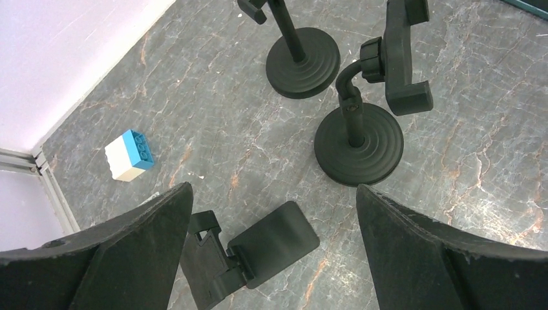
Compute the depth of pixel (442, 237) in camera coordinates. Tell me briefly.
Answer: It's about 0.08 m away.
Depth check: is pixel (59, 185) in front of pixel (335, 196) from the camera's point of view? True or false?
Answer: False.
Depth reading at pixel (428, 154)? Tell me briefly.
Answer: The depth is 0.34 m.
